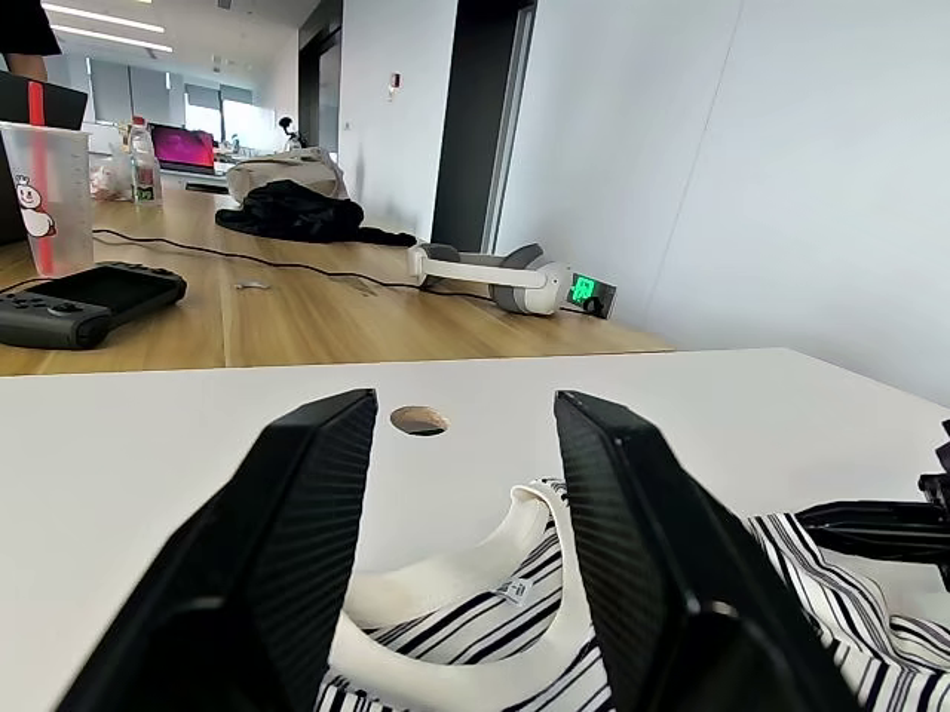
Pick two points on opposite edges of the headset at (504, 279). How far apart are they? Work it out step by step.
Physical span ≈ 28.7 cm
Edge pixels: (411, 279), (570, 279)
Span in the image = 570 − 411 = 159 px
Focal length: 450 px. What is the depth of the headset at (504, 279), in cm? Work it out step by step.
Depth = focal length × physical span / span in the image = 450 × 28.7 / 159 = 81.2 cm
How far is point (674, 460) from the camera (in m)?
0.067
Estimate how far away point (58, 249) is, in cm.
52.9
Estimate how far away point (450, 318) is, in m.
0.698
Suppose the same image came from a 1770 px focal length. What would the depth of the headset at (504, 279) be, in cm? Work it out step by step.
Depth = focal length × physical span / span in the image = 1770 × 28.7 / 159 = 319.5 cm
